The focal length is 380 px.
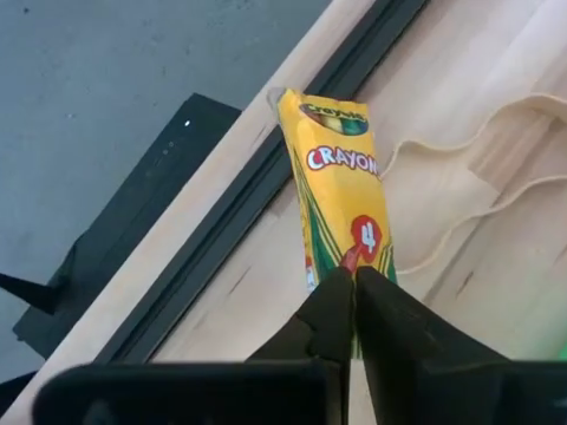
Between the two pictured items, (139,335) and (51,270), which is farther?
(51,270)

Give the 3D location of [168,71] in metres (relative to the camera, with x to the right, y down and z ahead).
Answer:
(-0.343, -0.425, 1.188)

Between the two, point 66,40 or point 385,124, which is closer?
point 385,124

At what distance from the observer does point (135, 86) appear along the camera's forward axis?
1200 millimetres

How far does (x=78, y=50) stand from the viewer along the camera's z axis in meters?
1.25

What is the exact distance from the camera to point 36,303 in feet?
1.79

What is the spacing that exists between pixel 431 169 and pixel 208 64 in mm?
1098

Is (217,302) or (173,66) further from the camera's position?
(173,66)

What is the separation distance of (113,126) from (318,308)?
126.0 cm

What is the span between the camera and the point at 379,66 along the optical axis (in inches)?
8.32

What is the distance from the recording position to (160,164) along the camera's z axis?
1.968 feet

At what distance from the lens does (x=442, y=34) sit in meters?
0.21

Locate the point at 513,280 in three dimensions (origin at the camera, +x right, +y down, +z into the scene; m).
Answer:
(0.121, 0.036, 0.188)

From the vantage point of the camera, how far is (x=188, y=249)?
0.648 ft

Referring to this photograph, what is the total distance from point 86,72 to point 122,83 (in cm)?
12.2

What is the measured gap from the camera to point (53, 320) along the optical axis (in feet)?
1.89

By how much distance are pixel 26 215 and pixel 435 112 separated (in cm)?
130.8
